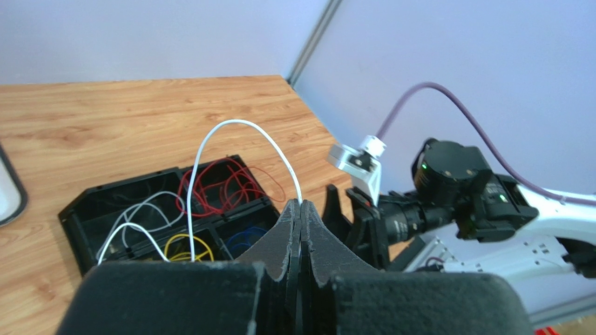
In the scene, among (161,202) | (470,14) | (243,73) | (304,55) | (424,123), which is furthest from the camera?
(304,55)

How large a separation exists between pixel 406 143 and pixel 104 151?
2.476 feet

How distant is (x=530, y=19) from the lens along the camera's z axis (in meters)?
0.639

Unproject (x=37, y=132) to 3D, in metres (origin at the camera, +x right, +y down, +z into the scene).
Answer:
(-0.478, -0.068, 0.538)

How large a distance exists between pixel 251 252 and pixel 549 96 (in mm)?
804

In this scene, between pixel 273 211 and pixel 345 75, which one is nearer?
pixel 273 211

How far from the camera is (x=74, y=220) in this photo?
439 mm

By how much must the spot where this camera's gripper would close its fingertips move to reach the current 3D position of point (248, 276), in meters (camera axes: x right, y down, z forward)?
(-0.005, -0.007, -0.117)

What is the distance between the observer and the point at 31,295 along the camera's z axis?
399 mm

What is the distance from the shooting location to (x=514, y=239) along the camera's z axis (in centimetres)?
58.4

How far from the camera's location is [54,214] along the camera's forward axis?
471 millimetres

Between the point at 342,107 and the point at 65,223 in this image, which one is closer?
the point at 65,223

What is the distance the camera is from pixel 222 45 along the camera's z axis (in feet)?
2.664

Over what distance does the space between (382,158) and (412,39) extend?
351 millimetres

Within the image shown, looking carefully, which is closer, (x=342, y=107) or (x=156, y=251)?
(x=156, y=251)

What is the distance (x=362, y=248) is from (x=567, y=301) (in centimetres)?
71.6

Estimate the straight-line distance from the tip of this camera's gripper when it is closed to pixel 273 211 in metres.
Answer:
0.493

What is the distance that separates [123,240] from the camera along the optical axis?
489 millimetres

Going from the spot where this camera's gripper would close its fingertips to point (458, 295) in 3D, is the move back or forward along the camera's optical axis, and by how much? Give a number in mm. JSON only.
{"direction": "back", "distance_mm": 118}

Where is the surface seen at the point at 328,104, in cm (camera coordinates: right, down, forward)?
(8.9, -22.6, 104.3)

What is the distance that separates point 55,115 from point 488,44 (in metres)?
0.936

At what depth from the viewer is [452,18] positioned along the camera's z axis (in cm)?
73.5

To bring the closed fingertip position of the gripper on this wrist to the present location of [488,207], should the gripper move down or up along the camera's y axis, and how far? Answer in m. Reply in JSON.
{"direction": "down", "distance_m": 0.026}

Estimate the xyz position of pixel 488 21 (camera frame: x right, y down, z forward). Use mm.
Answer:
(429, -343, 688)

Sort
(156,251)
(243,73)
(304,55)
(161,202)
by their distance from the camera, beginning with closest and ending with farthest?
1. (156,251)
2. (161,202)
3. (243,73)
4. (304,55)

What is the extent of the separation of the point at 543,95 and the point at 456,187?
0.521m

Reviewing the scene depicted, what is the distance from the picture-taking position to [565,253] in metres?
0.467
